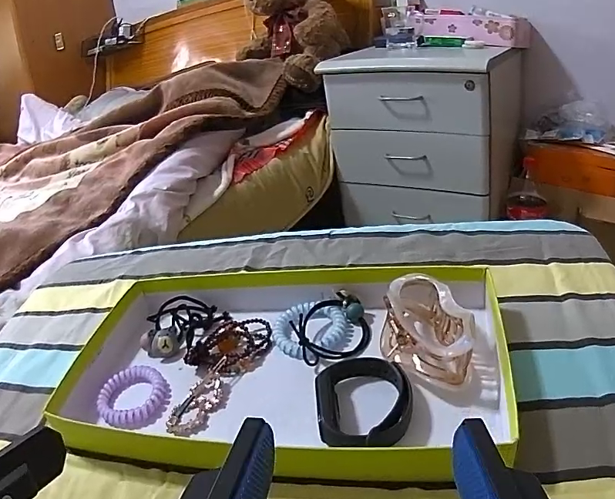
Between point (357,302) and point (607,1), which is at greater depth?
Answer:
point (607,1)
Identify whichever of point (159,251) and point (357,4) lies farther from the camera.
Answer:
point (357,4)
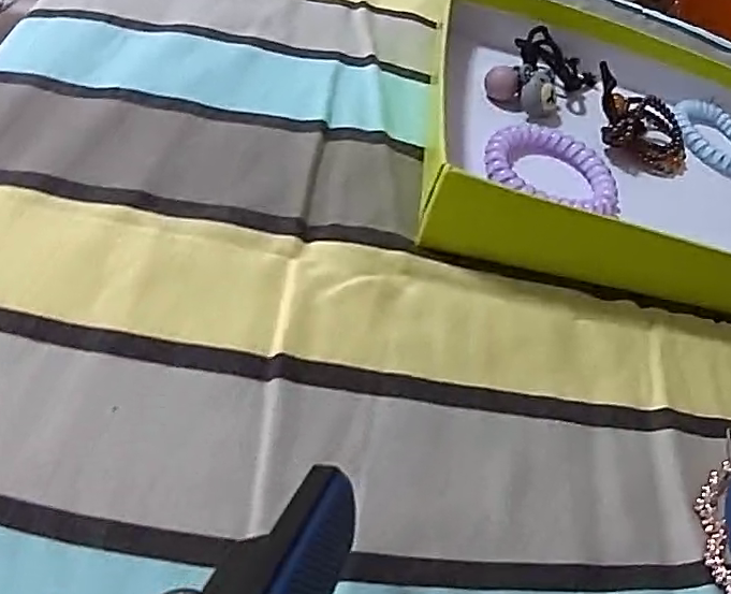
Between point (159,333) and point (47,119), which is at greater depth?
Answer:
point (47,119)
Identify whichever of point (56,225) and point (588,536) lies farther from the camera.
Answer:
point (56,225)
